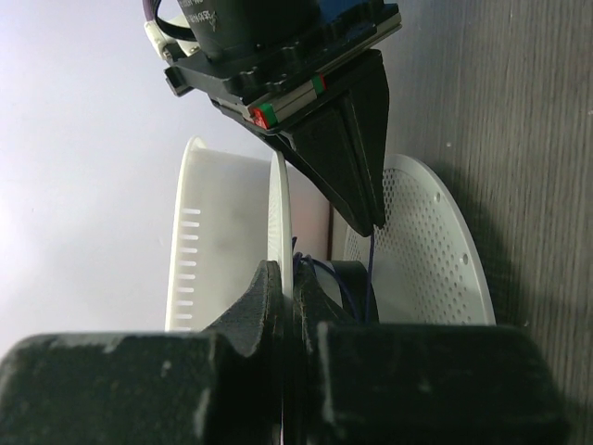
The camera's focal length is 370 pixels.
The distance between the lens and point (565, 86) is 11.6 centimetres.
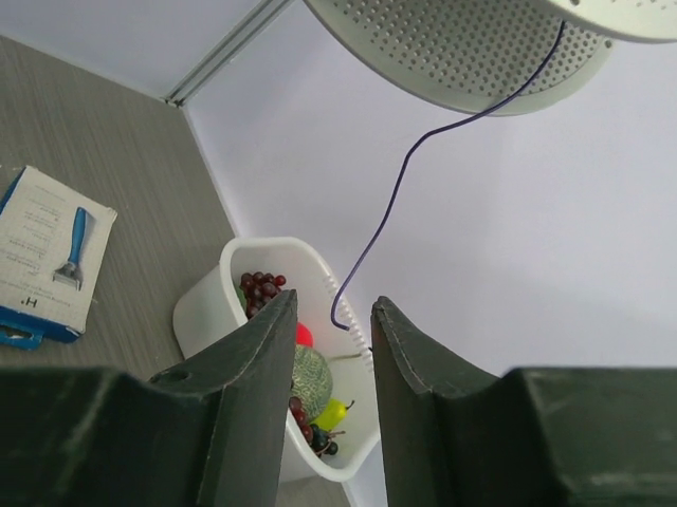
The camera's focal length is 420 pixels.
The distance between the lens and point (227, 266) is 51.5 centimetres.
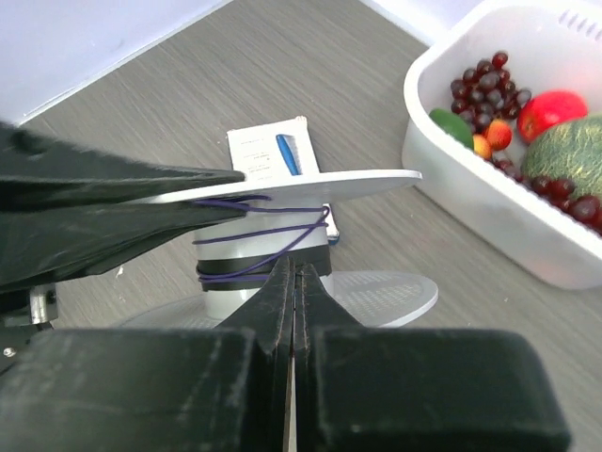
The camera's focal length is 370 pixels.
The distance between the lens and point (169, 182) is 13.8 centimetres.
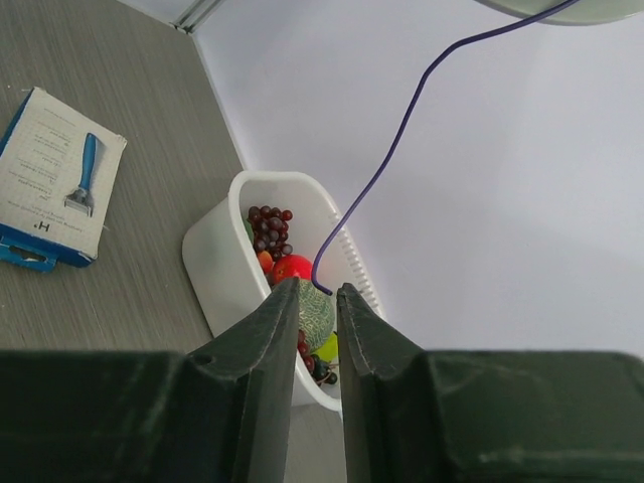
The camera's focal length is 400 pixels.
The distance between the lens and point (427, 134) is 65.3 centimetres.
